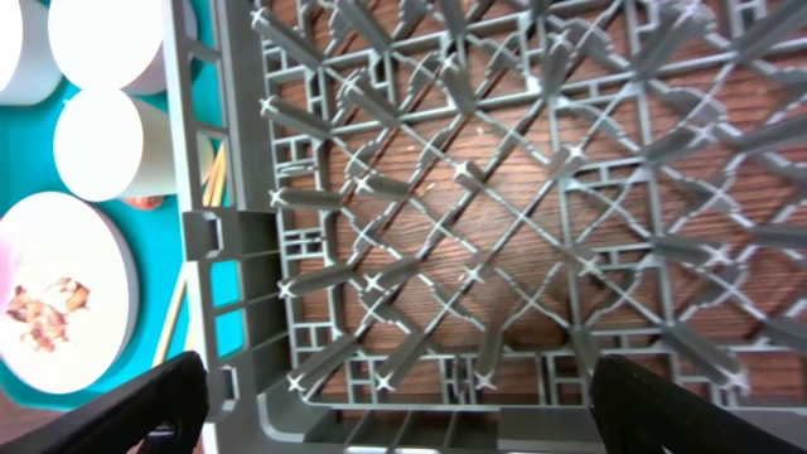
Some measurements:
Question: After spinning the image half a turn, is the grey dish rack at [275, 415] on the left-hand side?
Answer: no

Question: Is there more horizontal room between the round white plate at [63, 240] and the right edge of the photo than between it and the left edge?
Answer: yes

